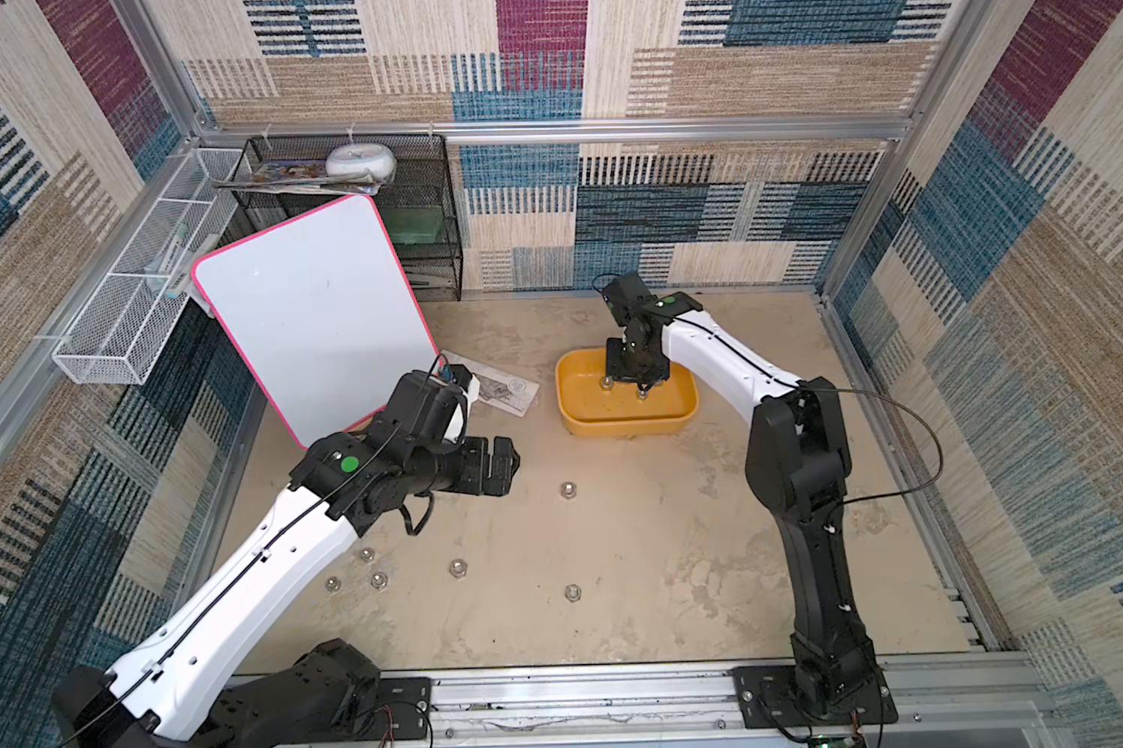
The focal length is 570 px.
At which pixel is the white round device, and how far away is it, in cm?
(344, 159), 91.5 cm
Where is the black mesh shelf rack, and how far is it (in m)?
(278, 185), 0.807 m
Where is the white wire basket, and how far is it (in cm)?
(113, 337), 71.4 cm
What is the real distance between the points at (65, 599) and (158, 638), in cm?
41.7
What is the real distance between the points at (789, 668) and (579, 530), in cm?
34.3
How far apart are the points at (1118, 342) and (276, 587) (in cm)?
90.3
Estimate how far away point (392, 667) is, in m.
0.795
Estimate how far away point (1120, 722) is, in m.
0.666
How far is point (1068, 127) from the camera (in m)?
0.698
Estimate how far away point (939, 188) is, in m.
0.923
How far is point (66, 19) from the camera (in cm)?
69.8
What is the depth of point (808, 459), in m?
0.594
